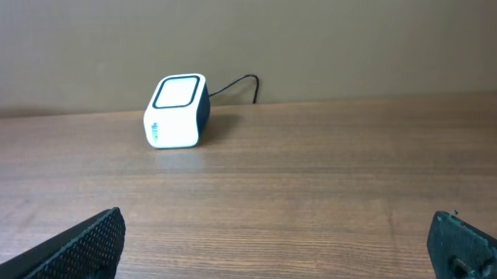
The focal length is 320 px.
**Fingertips to the white box-shaped scanner at 178,108, what's the distance? In cm, please.**
roughly 43.9 cm

